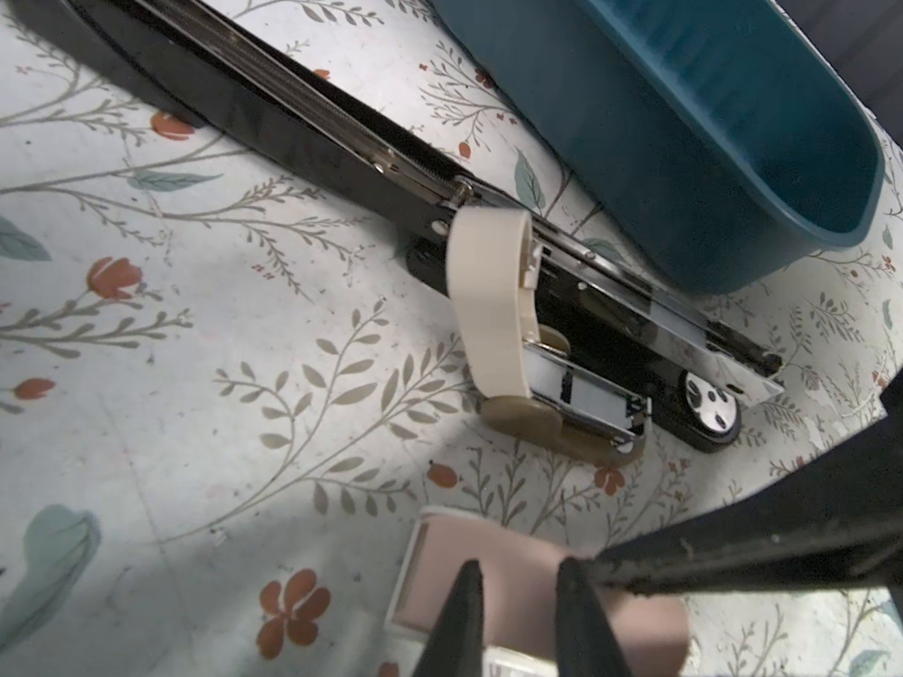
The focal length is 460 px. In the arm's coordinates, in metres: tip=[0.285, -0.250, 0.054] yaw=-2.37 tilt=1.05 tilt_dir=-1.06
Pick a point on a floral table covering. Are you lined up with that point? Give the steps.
Floral table covering: pixel (170, 427)
Going straight down, the gripper lands at: (497, 591)
Gap right in the image ≈ -0.076 m
Gap up in the image ≈ 0.035 m
Image right, in the arm's axes = (cos(yaw), sin(yaw)) = (cos(-2.37), sin(-2.37)) = (-0.717, -0.697)
Image up, in the arm's axes = (-sin(yaw), cos(yaw)) = (0.697, -0.717)
Move = gap right × image right + gap up × image up = -0.076 × (-0.717, -0.697) + 0.035 × (0.697, -0.717) = (0.079, 0.028) m
New position = tip + move = (0.285, -0.250) + (0.079, 0.028) = (0.364, -0.222) m
Length of the move = √(0.079² + 0.028²) = 0.084 m
Lined up (within 0.02 m)? 0.084 ≥ 0.02, so no
